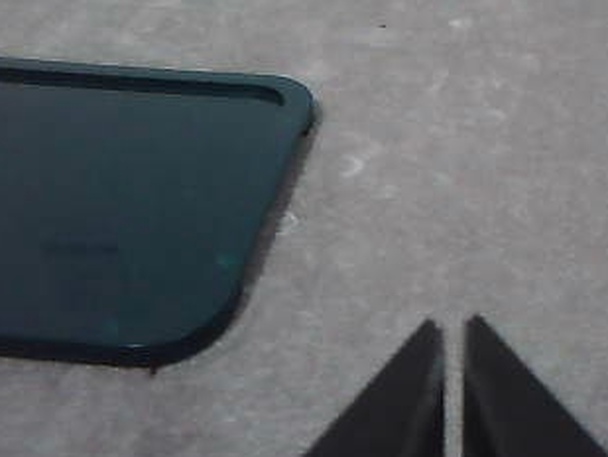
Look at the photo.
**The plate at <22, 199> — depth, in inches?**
The range from the camera to the plate at <22, 199> is 13.6 inches.

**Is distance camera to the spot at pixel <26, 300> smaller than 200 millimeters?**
Nope.

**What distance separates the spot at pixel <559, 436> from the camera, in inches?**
The distance from the camera to the spot at pixel <559, 436> is 3.5 inches.

